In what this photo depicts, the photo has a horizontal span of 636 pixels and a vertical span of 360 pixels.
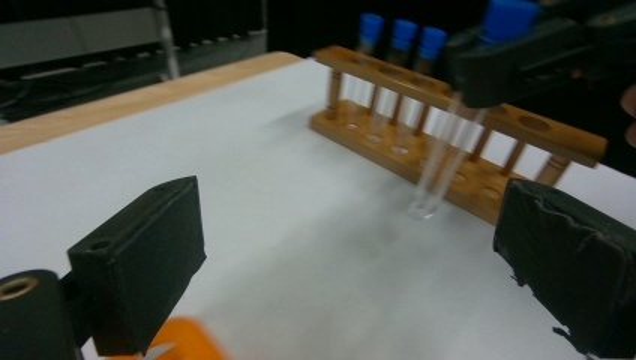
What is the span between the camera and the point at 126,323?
6.2cm

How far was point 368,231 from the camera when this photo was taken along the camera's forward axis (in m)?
0.257

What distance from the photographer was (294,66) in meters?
0.501

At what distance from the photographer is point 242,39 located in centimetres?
240.3

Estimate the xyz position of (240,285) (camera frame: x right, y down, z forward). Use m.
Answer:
(-0.051, 0.069, 0.213)

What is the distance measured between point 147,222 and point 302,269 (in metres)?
0.170

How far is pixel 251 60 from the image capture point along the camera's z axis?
0.560 meters

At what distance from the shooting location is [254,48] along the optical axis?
2.289 meters

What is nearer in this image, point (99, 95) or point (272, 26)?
point (272, 26)

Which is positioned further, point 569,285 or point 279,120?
point 279,120

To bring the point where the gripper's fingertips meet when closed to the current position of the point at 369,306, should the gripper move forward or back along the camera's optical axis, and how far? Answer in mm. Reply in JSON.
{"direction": "forward", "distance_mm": 96}

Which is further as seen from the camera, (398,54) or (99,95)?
(99,95)

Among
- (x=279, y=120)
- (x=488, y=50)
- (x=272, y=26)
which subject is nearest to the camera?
(x=488, y=50)

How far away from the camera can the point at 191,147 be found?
0.323 m

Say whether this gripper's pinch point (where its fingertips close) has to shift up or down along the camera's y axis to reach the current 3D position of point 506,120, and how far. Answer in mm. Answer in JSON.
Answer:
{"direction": "up", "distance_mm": 51}

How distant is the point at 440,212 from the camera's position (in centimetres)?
28.0

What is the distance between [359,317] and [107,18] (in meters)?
1.718

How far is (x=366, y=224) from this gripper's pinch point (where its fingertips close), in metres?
0.155

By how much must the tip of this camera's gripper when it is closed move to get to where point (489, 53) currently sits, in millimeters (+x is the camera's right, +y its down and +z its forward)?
(55, -55, 8)

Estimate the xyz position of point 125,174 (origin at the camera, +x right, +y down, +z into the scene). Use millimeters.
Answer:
(-170, -5, 286)

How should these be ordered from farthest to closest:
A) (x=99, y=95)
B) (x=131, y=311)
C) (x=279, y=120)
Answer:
(x=99, y=95) → (x=279, y=120) → (x=131, y=311)

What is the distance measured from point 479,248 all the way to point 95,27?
1.729 meters

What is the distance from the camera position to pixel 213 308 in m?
0.200

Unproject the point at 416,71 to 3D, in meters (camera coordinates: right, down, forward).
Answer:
(0.084, -0.094, 0.279)

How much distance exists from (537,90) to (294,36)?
4.442ft

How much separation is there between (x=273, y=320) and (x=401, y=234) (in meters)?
0.118

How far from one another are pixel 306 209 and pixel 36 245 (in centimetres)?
19.3
